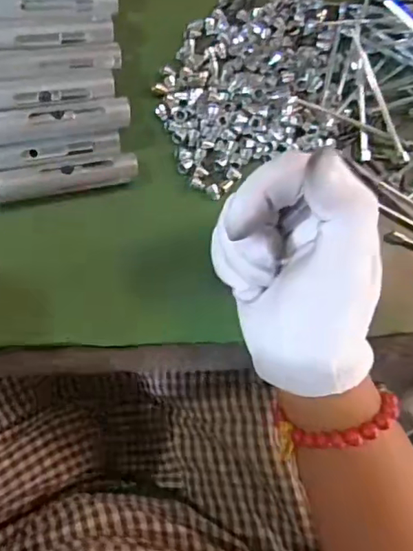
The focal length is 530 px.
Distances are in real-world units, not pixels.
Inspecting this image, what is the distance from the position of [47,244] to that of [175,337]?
9.3 cm

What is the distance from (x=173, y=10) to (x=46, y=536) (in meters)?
0.366

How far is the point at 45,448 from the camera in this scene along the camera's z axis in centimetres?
41.2

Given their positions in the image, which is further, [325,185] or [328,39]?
[328,39]

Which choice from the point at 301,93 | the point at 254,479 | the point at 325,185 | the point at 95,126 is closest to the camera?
the point at 325,185

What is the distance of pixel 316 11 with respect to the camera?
36.0cm

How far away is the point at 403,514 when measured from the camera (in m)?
0.298

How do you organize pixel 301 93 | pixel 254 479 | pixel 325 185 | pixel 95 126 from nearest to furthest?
pixel 325 185 < pixel 95 126 < pixel 301 93 < pixel 254 479

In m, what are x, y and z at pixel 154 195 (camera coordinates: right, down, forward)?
(-0.034, -0.050, 0.321)

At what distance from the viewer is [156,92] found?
33.1cm

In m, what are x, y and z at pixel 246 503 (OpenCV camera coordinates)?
(0.025, 0.168, 0.416)

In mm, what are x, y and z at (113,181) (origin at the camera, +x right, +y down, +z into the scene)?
(-57, -56, 308)

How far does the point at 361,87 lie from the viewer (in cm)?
35.3

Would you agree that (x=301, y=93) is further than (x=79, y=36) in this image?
Yes

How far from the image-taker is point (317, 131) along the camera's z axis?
0.342m

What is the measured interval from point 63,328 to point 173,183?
110 millimetres

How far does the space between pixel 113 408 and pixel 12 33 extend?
0.312 metres

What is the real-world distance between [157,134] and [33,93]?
8.1 cm

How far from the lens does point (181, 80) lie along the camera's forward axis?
332 millimetres

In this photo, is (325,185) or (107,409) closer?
(325,185)

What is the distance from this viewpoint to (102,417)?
45.6 cm

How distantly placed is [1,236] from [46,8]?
13.8cm

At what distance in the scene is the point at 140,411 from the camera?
46.6 centimetres
